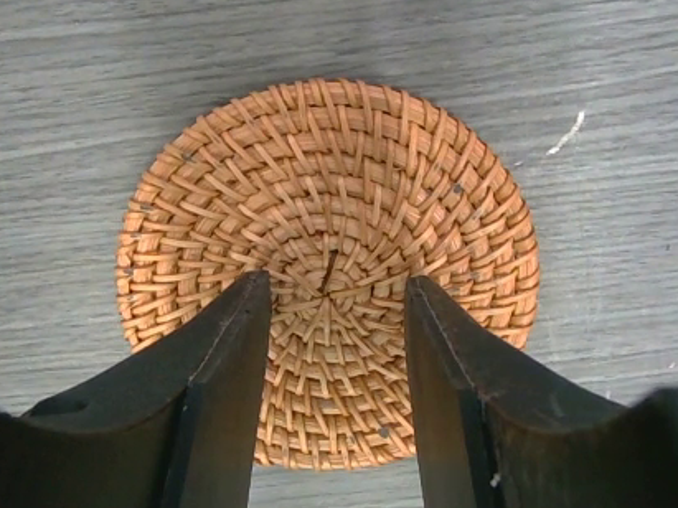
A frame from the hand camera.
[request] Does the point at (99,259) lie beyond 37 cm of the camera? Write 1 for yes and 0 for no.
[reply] 0
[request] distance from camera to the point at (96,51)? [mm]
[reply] 144 mm
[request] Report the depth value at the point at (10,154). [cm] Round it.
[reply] 15 cm
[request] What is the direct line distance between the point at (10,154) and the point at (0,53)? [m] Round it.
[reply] 0.02 m
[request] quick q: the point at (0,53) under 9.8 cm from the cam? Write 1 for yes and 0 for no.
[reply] 0
